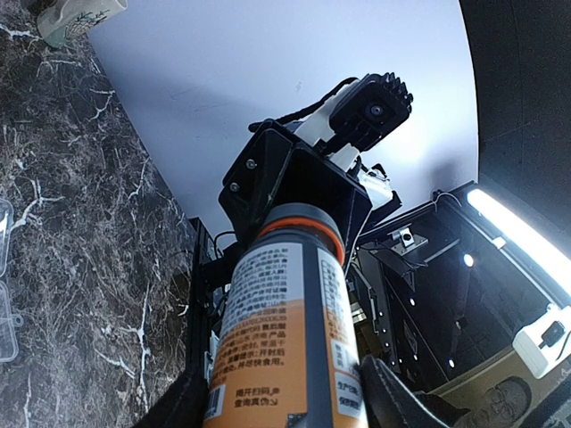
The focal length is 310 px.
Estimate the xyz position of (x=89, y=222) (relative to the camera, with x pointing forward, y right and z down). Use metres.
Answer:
(0.358, -0.252, 0.010)

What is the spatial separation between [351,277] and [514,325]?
3399mm

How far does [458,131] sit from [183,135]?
81.5 cm

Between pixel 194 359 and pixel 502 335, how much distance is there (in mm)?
4275

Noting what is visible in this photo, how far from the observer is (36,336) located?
0.20 meters

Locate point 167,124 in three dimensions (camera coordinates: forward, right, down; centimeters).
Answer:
(70.1, -27.3, -22.4)

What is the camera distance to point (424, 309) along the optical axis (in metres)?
4.88

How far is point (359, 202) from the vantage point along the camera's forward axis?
0.21 metres

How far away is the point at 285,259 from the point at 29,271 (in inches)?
10.59

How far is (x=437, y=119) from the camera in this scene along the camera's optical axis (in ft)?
2.62

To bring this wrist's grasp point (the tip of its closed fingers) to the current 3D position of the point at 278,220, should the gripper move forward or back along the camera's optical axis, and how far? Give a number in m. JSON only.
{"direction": "forward", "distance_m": 0.059}

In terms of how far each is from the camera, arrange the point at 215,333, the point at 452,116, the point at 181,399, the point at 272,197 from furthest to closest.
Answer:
the point at 452,116
the point at 215,333
the point at 272,197
the point at 181,399

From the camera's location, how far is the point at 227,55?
2.120ft

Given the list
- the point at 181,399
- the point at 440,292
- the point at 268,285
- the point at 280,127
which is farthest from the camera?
the point at 440,292

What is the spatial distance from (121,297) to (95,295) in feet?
0.19

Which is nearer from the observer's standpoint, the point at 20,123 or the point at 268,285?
the point at 268,285

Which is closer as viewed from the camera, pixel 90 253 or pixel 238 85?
pixel 90 253

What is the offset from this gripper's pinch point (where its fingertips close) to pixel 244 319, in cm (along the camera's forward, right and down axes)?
(0.5, -1.3, -2.0)

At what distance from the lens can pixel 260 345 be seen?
8.5 cm

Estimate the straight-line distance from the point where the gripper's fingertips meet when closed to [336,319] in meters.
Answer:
0.03

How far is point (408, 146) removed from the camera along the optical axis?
835 mm

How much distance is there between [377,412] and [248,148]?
0.18 metres

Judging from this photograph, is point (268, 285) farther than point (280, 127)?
No

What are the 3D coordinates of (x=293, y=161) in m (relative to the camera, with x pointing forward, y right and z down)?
(0.209, 0.011, -0.037)

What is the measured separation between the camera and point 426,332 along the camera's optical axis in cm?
477.9

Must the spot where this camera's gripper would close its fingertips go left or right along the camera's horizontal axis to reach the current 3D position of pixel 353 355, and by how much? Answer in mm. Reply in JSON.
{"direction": "right", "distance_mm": 23}

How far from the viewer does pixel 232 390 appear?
0.245 feet
